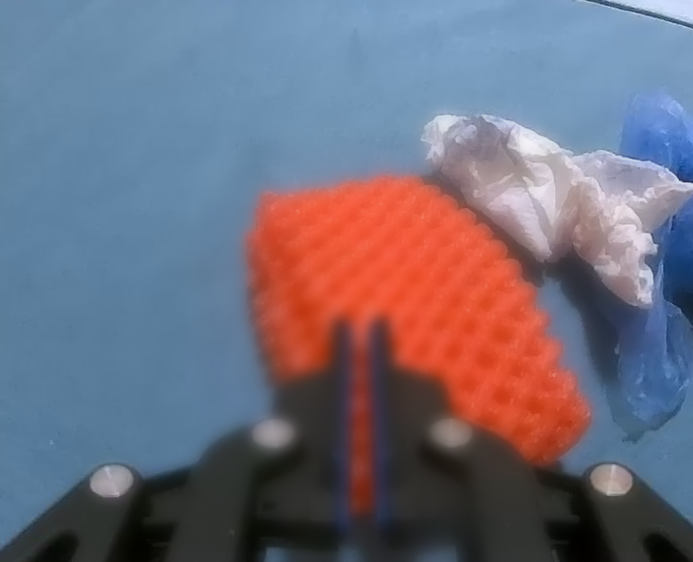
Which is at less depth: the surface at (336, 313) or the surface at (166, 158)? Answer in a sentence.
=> The surface at (336, 313) is in front.
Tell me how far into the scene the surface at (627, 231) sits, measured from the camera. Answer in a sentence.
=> The camera is 146 millimetres from the surface at (627, 231).
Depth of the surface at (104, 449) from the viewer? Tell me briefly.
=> Maybe 143 millimetres.
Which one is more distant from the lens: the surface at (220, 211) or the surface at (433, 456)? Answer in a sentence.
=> The surface at (220, 211), it's more distant.
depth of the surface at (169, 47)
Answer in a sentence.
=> The depth is 302 millimetres.
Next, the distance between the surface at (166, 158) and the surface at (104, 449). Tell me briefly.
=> Straight line: 141 millimetres.
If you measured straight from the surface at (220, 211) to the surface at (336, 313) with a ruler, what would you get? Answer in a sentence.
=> It's about 94 millimetres.
